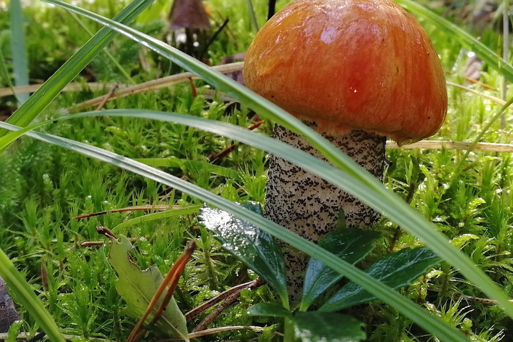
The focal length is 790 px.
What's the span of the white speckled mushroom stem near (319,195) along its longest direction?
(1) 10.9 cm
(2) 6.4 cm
(2)
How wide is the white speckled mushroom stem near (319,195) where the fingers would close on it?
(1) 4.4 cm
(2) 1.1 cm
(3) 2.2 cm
(1)
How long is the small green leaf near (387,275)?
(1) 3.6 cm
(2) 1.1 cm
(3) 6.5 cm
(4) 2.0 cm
(1)
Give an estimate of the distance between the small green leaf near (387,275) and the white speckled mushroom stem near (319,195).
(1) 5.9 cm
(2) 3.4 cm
(1)
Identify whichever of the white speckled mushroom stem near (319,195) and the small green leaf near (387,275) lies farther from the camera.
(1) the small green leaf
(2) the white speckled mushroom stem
(2)
